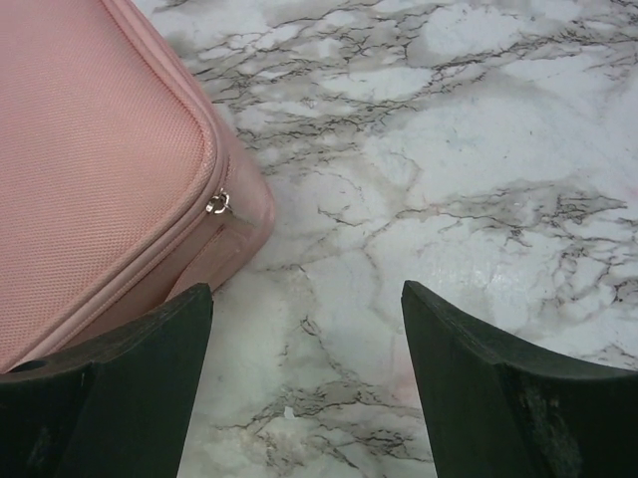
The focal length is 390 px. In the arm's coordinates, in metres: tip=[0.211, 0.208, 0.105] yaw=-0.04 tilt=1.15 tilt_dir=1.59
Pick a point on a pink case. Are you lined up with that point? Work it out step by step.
Pink case: pixel (134, 198)
Going straight down, the gripper lands at: (332, 314)
Gap right in the image ≈ -0.070 m
Gap up in the image ≈ 0.039 m
Image right, in the arm's axes = (cos(yaw), sin(yaw)) = (cos(-0.04), sin(-0.04)) = (0.999, -0.040)
Image up, in the arm's axes = (-sin(yaw), cos(yaw)) = (0.040, 0.999)
Move = gap right * image right + gap up * image up = -0.070 * (0.999, -0.040) + 0.039 * (0.040, 0.999) = (-0.068, 0.042) m
Goal = tip + move = (0.211, 0.208) + (-0.068, 0.042) = (0.143, 0.250) m
Length of the move = sqrt((-0.068)^2 + 0.042^2) = 0.080 m
Lined up (within 0.02 m)? 0.080 >= 0.02, so no
